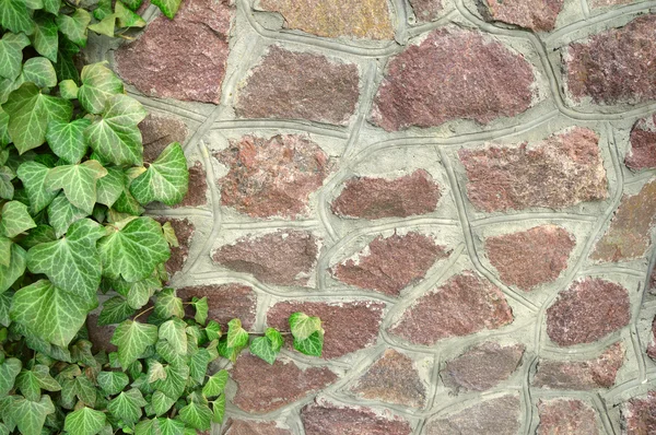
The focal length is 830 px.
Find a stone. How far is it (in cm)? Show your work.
Pixel: (454, 81)
Opposite edges: (375, 96), (533, 70)
Span in pixels = sqrt((533 - 375)^2 + (96 - 70)^2) = 160 px
Physical span: about 22.0 cm
Distance = focal length * physical span / span in pixels = 830 * 22.0 / 160 = 114.1 cm
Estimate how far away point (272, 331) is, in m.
1.236
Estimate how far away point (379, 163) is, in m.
1.179
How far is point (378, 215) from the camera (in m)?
1.205
